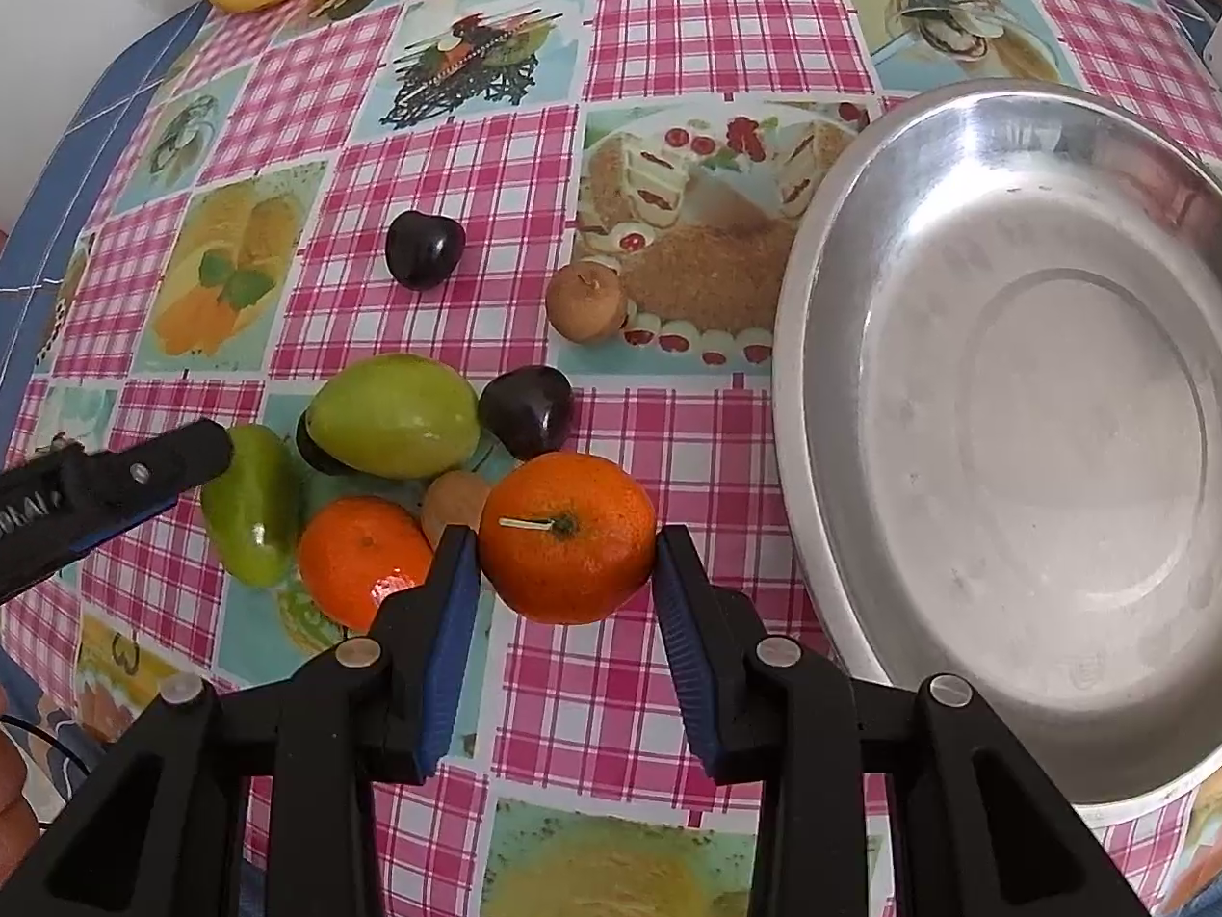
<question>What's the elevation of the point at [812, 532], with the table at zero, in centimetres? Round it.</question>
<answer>3 cm</answer>
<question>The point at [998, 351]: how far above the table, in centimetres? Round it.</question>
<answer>0 cm</answer>
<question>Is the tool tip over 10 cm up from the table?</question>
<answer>No</answer>
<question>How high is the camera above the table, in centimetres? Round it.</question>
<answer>17 cm</answer>
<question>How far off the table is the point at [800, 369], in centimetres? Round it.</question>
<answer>3 cm</answer>
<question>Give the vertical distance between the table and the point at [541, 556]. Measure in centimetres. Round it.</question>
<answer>6 cm</answer>
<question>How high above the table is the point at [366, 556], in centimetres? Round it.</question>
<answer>3 cm</answer>
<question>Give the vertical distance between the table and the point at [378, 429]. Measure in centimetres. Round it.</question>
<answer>4 cm</answer>
